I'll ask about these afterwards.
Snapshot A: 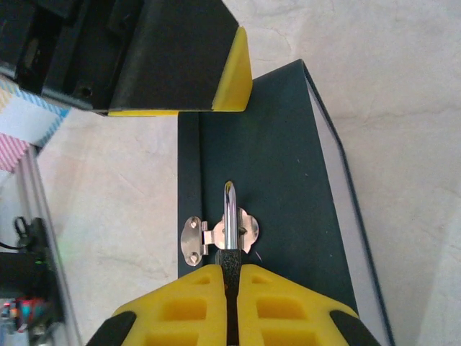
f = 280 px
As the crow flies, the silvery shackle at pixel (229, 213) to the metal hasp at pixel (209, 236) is 2.7 centimeters.
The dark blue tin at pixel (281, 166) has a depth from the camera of 12.2 centimeters.
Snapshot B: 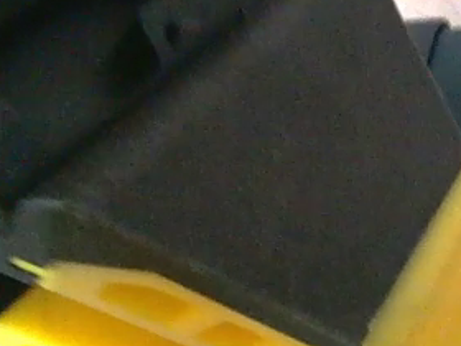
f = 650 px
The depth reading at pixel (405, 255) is 7.5 centimeters.
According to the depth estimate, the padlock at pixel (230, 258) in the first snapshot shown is 9.0 centimeters from the camera.
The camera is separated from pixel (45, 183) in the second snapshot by 6.4 centimeters.
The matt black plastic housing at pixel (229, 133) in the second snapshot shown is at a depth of 6.8 centimeters.
